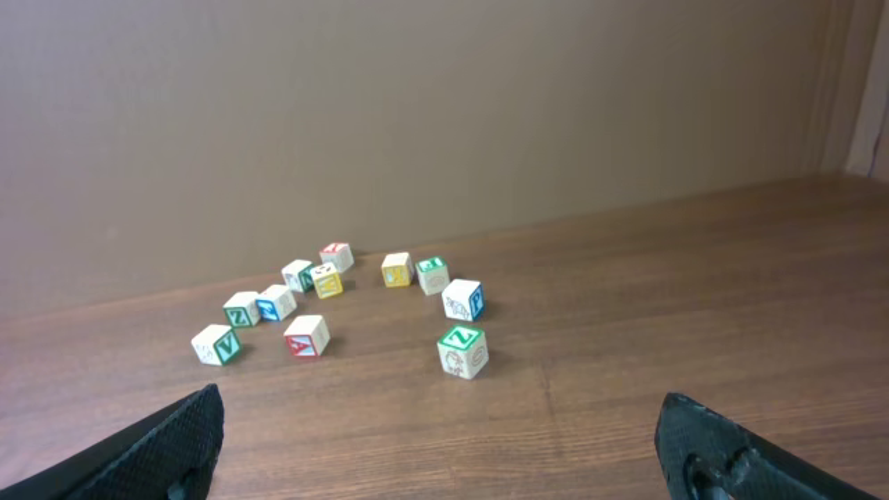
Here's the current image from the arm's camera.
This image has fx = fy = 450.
The breadth of the pale cube at pixel x=461, y=345 is about 4 centimeters.
The pale cube at pixel x=461, y=345 appears at a camera distance of 37 centimeters.
